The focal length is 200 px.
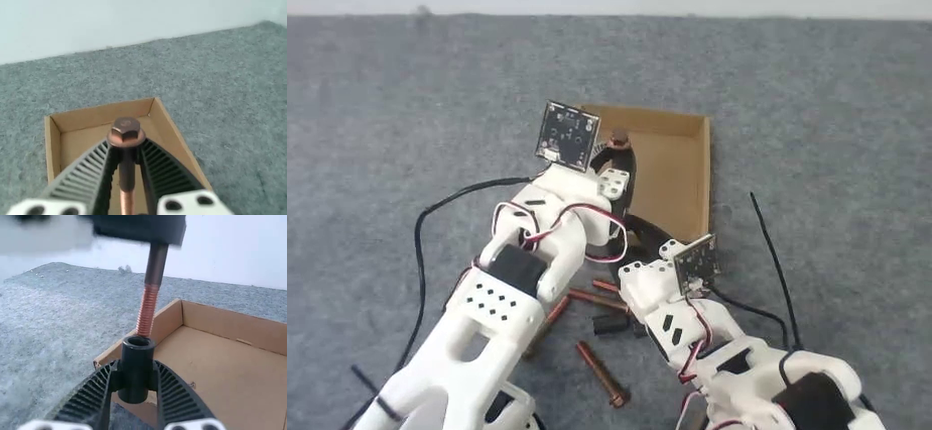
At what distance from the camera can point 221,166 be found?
0.261 meters

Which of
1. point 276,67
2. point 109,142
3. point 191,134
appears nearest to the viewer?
point 109,142

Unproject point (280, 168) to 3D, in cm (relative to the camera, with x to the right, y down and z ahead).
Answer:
(18.0, 8.0, 26.6)

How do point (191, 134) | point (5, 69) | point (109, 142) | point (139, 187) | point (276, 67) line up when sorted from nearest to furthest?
point (109, 142)
point (139, 187)
point (191, 134)
point (5, 69)
point (276, 67)

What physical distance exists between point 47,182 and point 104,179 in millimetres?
180

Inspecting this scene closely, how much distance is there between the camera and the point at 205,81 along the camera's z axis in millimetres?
358

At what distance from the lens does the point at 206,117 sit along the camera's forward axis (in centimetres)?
30.7

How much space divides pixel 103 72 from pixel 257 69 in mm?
292

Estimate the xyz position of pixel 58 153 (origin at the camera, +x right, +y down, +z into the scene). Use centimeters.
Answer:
(-10.0, 5.3, 23.9)

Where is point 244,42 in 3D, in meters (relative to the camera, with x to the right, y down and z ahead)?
(0.221, -0.146, 0.449)

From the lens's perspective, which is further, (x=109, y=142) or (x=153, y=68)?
(x=153, y=68)

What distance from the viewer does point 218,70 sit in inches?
14.90

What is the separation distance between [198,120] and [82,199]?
0.252 metres

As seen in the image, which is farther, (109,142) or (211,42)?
(211,42)

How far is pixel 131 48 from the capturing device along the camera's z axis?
0.400 meters

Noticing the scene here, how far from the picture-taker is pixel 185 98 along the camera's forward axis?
328 mm

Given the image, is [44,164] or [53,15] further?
[53,15]

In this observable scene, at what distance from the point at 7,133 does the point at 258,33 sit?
536mm

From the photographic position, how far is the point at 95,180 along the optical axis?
83 millimetres

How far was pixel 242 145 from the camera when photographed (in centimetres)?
28.2

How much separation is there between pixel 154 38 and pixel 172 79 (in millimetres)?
137

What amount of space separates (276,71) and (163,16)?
24.7cm

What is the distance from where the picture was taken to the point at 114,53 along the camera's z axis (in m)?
0.386
